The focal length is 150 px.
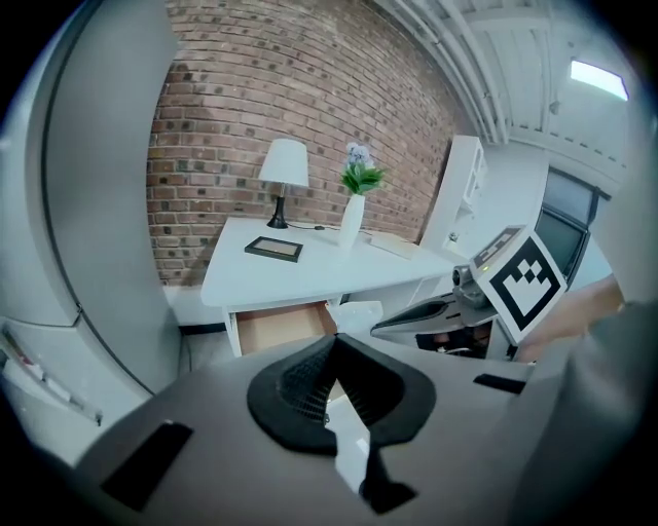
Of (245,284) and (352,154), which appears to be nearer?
(245,284)

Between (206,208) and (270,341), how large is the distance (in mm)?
642

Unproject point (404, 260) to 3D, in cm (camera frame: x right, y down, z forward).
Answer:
(33.3, -0.2, 66.5)

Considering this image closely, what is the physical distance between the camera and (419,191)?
4.163 feet

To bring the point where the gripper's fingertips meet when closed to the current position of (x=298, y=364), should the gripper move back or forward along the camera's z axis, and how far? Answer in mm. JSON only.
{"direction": "back", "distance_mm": 40}

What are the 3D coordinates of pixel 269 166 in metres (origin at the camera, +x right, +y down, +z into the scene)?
(-0.229, -0.352, 0.507)

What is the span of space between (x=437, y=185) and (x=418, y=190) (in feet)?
1.221

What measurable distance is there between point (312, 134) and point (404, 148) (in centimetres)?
74.9

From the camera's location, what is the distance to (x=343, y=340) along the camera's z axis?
95 mm

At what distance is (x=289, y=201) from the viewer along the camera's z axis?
0.774 m

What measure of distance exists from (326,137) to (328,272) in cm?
74.1

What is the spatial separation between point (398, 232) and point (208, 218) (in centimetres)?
142.8

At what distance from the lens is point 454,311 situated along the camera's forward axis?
124mm

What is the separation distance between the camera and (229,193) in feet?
1.991

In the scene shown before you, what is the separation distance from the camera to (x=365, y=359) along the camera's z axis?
0.250ft

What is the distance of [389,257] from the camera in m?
0.651

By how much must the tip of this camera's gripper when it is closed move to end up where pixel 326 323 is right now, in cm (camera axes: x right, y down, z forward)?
(-2.4, 15.8, 39.4)

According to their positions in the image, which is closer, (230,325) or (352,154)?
(230,325)

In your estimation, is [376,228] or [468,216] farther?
[468,216]

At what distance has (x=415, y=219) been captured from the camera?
4.663ft

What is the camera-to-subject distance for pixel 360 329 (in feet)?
0.582

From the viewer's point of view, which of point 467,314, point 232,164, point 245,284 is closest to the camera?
point 467,314

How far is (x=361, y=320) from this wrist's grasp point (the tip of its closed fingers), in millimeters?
82

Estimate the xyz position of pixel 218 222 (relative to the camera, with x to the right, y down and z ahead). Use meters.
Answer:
(-0.538, -0.184, 0.636)

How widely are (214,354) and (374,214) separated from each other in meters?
1.428

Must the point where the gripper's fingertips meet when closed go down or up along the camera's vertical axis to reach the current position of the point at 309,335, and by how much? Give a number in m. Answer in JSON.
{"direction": "down", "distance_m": 0.199}

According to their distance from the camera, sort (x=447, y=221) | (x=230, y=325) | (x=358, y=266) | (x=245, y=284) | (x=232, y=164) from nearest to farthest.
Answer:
(x=245, y=284) → (x=230, y=325) → (x=358, y=266) → (x=232, y=164) → (x=447, y=221)
